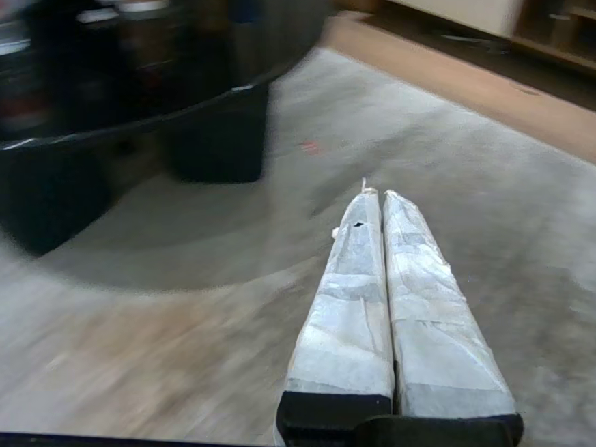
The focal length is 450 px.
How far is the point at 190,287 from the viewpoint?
0.910 m

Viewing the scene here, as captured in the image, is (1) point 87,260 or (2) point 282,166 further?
(2) point 282,166

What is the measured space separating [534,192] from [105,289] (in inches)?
40.57

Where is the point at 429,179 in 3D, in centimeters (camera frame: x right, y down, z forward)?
(34.4, -11.6, 112.8)

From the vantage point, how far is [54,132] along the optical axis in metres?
0.541

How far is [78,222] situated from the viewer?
100.3 cm

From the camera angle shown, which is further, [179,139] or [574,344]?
[179,139]

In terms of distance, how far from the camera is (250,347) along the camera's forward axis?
0.809 m

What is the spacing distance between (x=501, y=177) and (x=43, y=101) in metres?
1.023

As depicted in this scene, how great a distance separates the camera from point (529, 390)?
72.8cm

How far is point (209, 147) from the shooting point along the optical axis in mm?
1046

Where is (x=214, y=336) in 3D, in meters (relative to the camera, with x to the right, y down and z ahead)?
(-0.153, 0.209, 0.831)

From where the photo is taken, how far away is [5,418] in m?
0.743

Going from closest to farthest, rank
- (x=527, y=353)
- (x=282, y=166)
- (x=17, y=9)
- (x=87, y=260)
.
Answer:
(x=17, y=9) → (x=527, y=353) → (x=87, y=260) → (x=282, y=166)

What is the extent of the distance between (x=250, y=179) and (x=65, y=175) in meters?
0.403

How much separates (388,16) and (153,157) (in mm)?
1296

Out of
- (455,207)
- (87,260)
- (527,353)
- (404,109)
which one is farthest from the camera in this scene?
(404,109)

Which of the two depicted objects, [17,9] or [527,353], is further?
[527,353]

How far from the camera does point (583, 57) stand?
4.543 ft

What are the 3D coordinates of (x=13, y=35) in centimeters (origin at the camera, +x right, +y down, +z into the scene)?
(-42.2, -28.0, 69.9)

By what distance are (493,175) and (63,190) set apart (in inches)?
39.87

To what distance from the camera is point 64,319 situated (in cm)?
86.9

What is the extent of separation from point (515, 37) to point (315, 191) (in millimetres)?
1033
